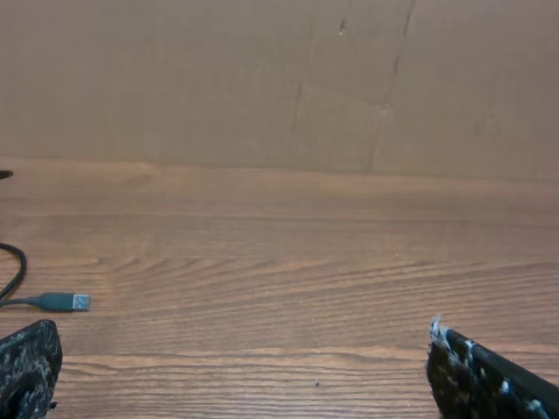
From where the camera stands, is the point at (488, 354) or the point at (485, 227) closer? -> point at (488, 354)
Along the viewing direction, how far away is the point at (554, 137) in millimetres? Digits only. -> 723
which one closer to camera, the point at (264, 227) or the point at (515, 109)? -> point at (264, 227)
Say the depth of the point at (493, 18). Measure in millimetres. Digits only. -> 594
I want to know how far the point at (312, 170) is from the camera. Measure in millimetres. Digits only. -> 653
